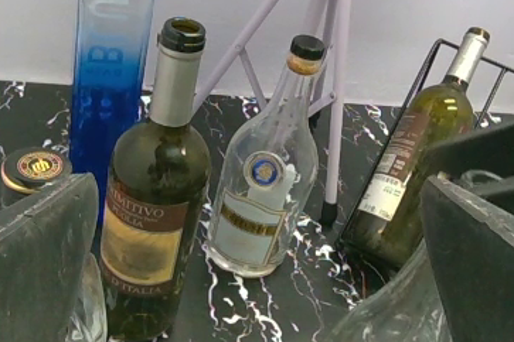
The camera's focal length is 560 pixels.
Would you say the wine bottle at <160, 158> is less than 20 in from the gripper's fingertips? Yes.
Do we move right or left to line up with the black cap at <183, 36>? left
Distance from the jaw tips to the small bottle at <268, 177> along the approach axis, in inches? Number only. 7.8
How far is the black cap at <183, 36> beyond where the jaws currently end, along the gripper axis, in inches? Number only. 7.1
